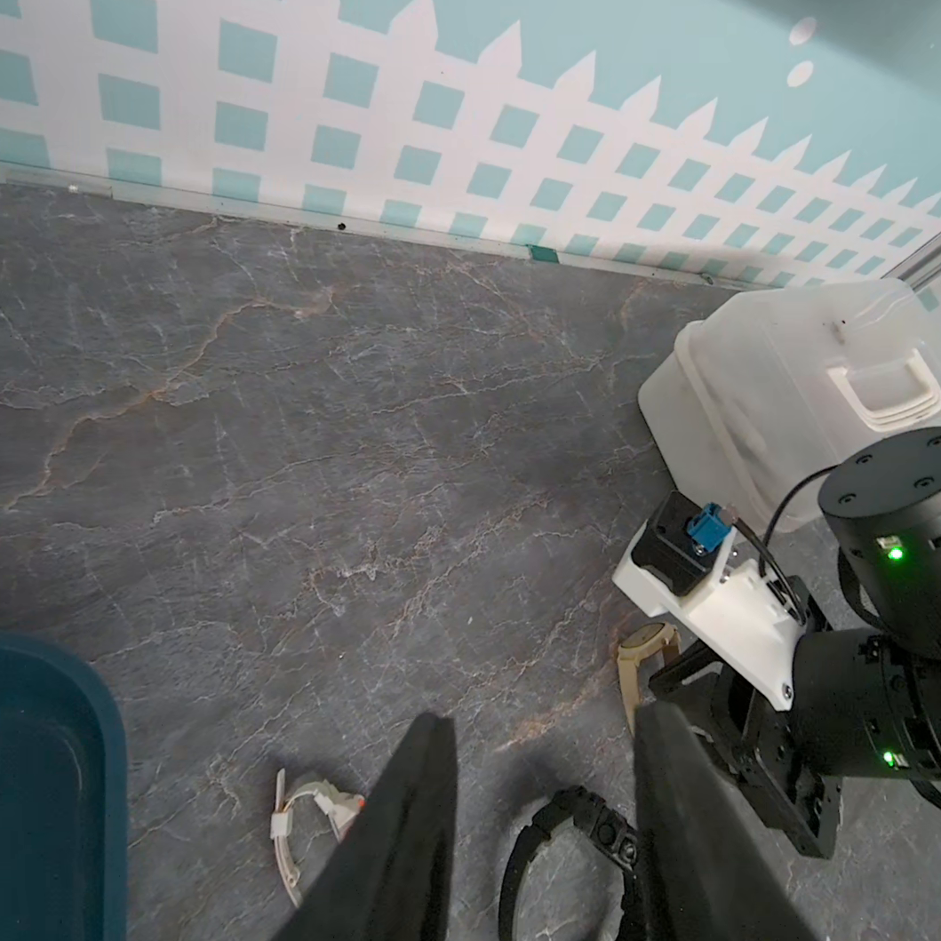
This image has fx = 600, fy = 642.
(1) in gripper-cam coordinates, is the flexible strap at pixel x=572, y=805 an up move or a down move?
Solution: down
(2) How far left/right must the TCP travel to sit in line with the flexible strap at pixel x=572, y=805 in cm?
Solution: right 2
